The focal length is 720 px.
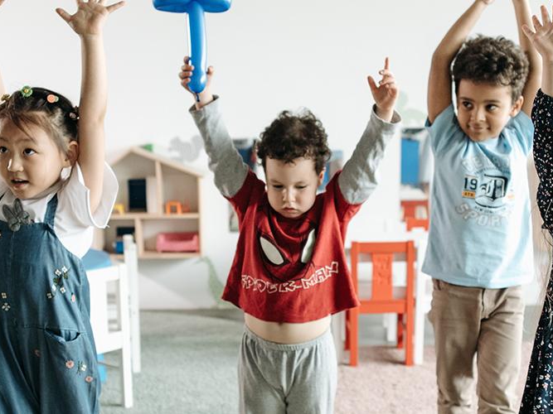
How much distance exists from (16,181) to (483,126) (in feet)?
3.30

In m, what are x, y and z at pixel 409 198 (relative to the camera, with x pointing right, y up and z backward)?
(0.61, 0.04, -3.41)

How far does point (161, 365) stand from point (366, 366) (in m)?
0.77

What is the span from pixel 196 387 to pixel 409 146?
5.07ft

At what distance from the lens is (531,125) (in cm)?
170

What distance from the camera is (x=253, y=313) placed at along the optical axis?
59.5 inches

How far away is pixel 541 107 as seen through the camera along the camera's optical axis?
4.32 ft

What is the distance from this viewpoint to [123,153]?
3.34m

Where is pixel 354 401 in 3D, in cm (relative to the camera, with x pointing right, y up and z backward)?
(25, -63, -238)

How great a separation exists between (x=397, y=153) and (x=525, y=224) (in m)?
1.65

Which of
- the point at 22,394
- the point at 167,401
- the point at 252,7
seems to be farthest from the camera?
the point at 252,7

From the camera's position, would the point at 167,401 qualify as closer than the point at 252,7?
Yes

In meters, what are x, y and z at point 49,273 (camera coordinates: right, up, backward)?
(-0.44, -0.13, -1.37)

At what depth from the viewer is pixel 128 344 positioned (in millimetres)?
2348

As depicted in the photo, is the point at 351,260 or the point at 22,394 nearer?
the point at 22,394

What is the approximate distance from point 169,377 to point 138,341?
0.18 meters

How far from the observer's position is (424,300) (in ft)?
9.21

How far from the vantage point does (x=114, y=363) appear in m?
2.72

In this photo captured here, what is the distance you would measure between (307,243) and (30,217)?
1.82 feet

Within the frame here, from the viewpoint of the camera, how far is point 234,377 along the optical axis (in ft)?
8.50

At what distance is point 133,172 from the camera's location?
3.39 meters

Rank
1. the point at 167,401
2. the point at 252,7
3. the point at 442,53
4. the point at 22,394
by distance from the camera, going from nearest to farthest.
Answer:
the point at 22,394, the point at 442,53, the point at 167,401, the point at 252,7

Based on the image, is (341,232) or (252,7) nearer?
(341,232)
